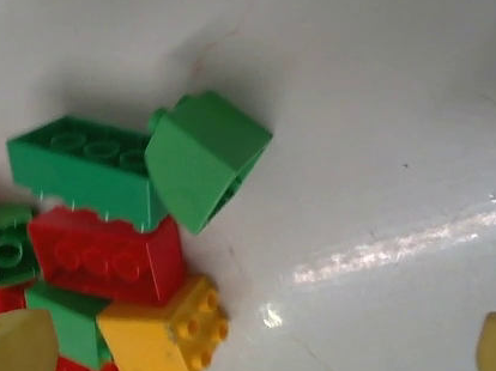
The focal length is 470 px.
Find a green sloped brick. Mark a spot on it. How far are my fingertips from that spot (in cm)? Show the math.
Where the fingertips would meet: at (268, 334), depth ≈ 9.4 cm
Green sloped brick: at (206, 157), depth ≈ 14.1 cm
Forward = object depth − fingertip depth = 14.1 − 9.4 = 4.7 cm
Right of the fingertips ≈ -1.8 cm
Down from the fingertips ≈ -3.6 cm
Straight-line distance = √(forward² + right² + down²) = √(4.7² + (-1.8)² + (-3.6)²) = 6.2 cm
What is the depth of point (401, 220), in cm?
16.0
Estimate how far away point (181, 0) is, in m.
0.158
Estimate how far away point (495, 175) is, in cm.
14.3
